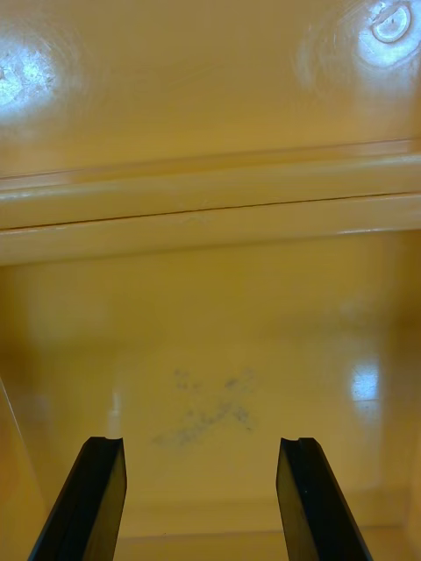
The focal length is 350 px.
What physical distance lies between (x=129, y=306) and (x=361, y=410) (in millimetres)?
183

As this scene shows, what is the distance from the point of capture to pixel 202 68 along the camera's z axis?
178 mm

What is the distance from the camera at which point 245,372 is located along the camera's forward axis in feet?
0.784

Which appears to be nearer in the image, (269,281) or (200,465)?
(269,281)

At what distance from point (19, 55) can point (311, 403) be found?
0.909 feet

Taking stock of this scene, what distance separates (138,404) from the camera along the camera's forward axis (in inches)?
9.77

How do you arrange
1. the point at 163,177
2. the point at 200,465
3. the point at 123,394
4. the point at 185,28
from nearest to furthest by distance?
the point at 163,177
the point at 185,28
the point at 123,394
the point at 200,465

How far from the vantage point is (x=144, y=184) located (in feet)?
0.446

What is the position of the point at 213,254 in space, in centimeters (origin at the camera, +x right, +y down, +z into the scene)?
(0.6, -1.6, 21.1)

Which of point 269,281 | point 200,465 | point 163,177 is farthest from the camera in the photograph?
point 200,465

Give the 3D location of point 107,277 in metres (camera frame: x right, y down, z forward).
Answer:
(-0.060, -0.002, 0.217)

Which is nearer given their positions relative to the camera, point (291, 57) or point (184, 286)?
point (291, 57)

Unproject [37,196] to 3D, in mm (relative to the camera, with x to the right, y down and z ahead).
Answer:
(-66, -33, 138)

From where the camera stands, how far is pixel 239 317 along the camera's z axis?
0.225 metres

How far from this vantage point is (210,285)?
21.8cm

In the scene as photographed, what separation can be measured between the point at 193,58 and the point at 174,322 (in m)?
0.151

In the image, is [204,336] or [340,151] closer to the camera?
[340,151]

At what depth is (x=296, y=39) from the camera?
17.4 cm

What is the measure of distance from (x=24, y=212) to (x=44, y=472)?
0.754 ft

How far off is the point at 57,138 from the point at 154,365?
0.502 ft

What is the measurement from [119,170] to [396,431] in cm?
26.8

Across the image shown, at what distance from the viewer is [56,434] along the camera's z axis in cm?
25.8

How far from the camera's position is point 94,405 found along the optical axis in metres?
0.249
